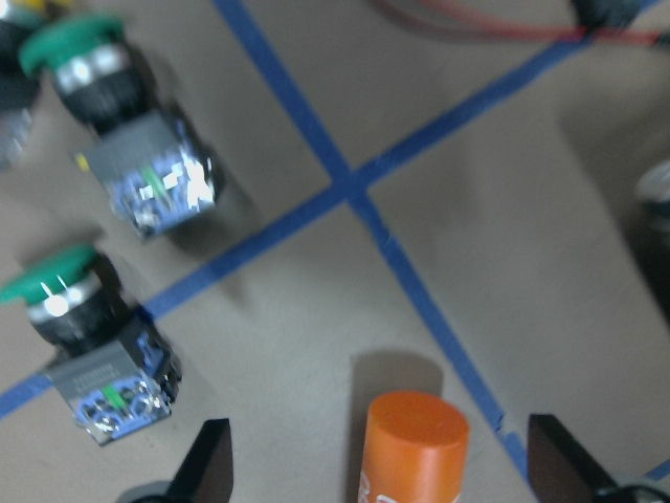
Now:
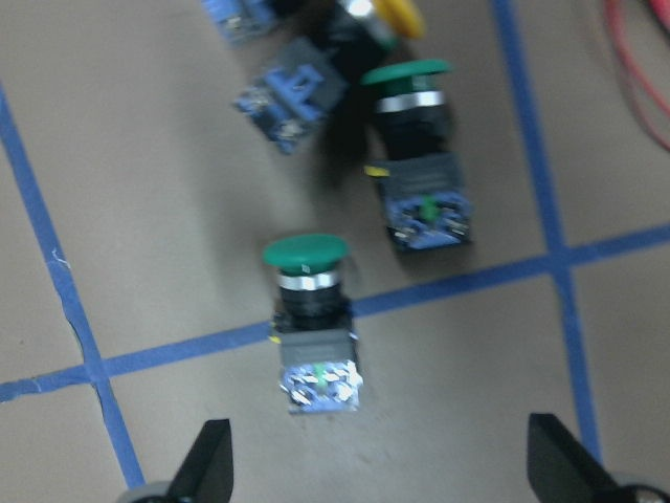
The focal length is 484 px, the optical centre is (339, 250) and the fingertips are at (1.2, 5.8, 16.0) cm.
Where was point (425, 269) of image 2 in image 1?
[208, 243]
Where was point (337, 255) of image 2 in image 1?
[76, 263]
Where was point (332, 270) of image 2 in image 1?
[81, 281]
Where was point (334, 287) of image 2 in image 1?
[92, 299]
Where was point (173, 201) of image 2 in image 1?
out of view
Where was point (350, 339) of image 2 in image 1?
[134, 347]
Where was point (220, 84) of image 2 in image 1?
out of view
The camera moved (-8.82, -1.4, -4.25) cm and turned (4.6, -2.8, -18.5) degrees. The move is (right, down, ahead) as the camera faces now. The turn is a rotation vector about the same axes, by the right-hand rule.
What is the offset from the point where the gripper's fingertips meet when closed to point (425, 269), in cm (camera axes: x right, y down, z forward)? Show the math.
Same point in image 1: (208, 243)
Lens distortion: small
Corrected for the turn = (208, 243) rotated by (-4.6, 2.8, 18.5) degrees = (236, 244)
Disparity in x = 236 - 425 = -189 px
Pixels from centre = 236 - 339 = -103 px
Depth = (focal length * move right - pixels from centre * move ahead) / disparity = (484 * (-8.82) - (-103) * (-4.25)) / (-189) = (-4268.88 - 437.75) / (-189) = -4706.63 / (-189) = 24.9 cm
Right of the camera = (x - centre x) * depth / focal length = (425 - 339) * 24.9 / 484 = 4.4 cm
Down from the camera = (y - centre y) * depth / focal length = (269 - 250) * 24.9 / 484 = 1.0 cm
From the fingertips = (right, down, depth) - fingertips = (4.4, 1.0, 24.9) - (1.2, 5.8, 16.0) = (3.2, -4.8, 8.9) cm
If I closed now, would that point be between the fingertips? no
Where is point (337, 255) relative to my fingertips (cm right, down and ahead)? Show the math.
Same point in image 1: (76, 263)
Lens distortion: small
Corrected for the turn = (76, 263) rotated by (-4.6, 2.8, 18.5) degrees = (109, 222)
Disparity in x = 109 - 337 = -228 px
Pixels from centre = 109 - 339 = -230 px
Depth = (focal length * move right - pixels from centre * move ahead) / disparity = (484 * (-8.82) - (-230) * (-4.25)) / (-228) = (-4268.88 - 977.5) / (-228) = -5246.38 / (-228) = 23.0 cm
Right of the camera = (x - centre x) * depth / focal length = (337 - 339) * 23.0 / 484 = -0.1 cm
Down from the camera = (y - centre y) * depth / focal length = (255 - 250) * 23.0 / 484 = 0.2 cm
From the fingertips = (right, down, depth) - fingertips = (-0.1, 0.2, 23.0) - (1.2, 5.8, 16.0) = (-1.3, -5.6, 7.0) cm
If I closed now, would that point be between the fingertips? no
